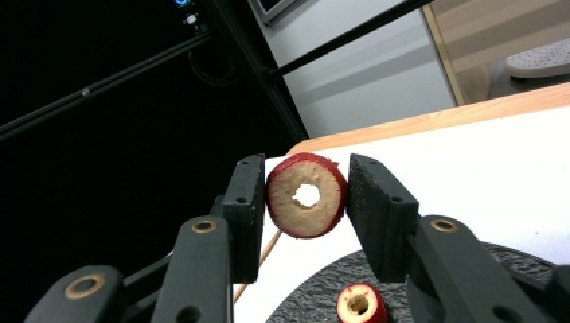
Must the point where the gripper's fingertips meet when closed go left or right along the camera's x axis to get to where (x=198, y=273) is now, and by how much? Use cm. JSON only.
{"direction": "left", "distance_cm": 2.5}

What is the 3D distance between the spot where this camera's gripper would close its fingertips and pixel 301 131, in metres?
1.503

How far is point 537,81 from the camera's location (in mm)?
1373

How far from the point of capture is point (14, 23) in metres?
0.953

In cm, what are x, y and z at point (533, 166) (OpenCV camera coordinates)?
(19.7, 0.4, 23.0)

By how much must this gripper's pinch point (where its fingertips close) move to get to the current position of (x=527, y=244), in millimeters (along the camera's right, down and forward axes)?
(143, 45, 69)

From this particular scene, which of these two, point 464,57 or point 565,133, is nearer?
point 565,133

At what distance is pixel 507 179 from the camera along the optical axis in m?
0.232

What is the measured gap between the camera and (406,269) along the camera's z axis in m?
0.071

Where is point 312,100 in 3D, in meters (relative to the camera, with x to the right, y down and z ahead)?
(0.163, -0.351, 1.687)

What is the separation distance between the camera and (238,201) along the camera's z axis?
0.074 m

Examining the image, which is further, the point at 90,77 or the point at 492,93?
the point at 492,93

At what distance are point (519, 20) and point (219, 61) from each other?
1.245m

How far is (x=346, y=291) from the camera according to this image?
0.605 feet

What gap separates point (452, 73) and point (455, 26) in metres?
0.191

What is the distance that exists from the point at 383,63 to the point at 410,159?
1.192 metres

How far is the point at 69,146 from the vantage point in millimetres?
1028

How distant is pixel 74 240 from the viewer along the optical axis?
3.359 feet

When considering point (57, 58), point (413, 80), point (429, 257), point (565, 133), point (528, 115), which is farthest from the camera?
point (413, 80)

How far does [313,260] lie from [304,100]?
4.960 feet

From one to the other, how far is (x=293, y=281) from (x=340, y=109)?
4.741 ft

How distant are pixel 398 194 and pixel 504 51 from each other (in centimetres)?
144.5

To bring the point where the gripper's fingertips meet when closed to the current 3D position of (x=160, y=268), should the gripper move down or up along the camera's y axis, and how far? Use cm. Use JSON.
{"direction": "down", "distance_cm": 1.7}

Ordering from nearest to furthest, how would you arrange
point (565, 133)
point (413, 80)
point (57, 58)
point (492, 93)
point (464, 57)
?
point (565, 133), point (57, 58), point (464, 57), point (413, 80), point (492, 93)

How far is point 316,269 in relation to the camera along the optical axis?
26.3 cm

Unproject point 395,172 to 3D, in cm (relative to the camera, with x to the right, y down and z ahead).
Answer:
(12.4, 1.3, 32.5)

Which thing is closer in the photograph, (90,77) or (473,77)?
(90,77)
